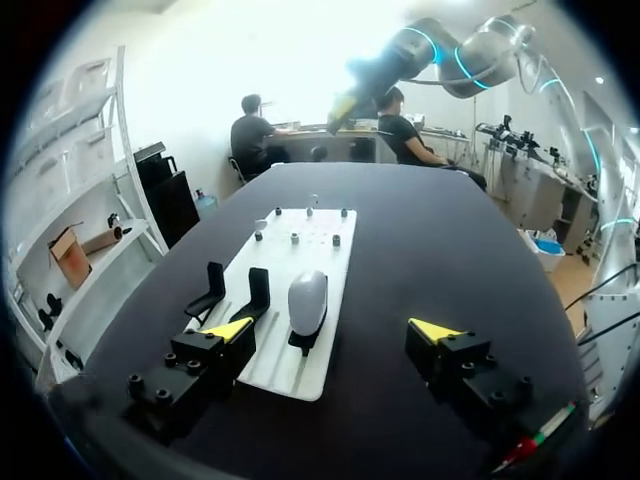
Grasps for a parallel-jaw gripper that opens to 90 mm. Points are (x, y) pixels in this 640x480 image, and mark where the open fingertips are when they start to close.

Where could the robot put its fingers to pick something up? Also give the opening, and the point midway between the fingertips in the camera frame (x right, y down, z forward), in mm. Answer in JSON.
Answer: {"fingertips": [[250, 240], [269, 227]], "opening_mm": 40, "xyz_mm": [-107, -17, 310]}

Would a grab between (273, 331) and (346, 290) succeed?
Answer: Yes

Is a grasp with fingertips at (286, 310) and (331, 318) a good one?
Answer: Yes

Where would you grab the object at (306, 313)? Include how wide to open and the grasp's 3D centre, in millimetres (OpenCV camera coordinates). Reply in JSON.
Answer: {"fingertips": [[281, 310], [336, 318]], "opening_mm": 46, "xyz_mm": [-17, 57, 163]}

